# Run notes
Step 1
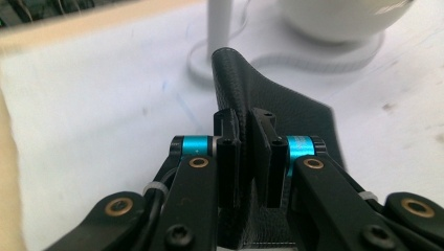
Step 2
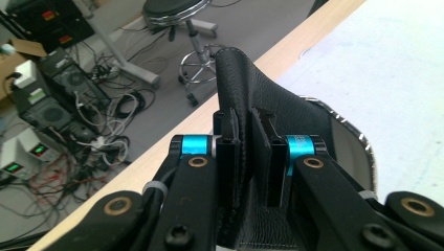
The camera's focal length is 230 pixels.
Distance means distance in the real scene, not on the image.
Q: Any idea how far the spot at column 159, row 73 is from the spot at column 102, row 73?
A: approx. 476 mm
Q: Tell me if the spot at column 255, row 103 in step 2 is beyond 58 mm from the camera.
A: yes
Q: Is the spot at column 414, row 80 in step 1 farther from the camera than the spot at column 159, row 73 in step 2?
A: no
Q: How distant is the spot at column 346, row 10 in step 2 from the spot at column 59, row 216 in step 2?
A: approx. 1389 mm
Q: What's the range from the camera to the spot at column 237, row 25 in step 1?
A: approx. 262 mm
